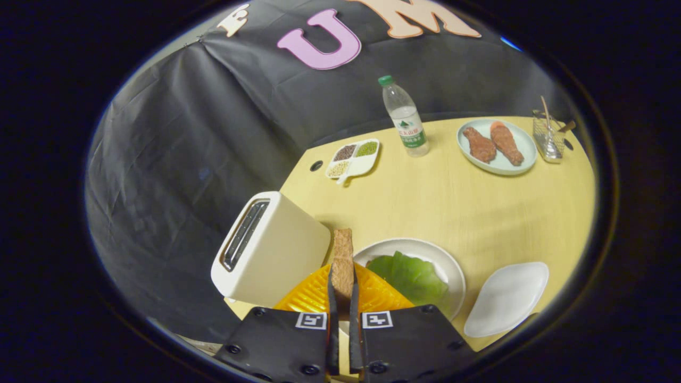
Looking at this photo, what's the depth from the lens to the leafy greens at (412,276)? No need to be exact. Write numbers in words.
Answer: eight inches
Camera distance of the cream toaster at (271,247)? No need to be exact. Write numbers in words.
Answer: nine inches
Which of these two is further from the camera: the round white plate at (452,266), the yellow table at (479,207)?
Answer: the yellow table
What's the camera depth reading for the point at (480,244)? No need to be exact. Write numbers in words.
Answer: eight inches
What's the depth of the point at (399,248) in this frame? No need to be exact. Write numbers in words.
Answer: ten inches
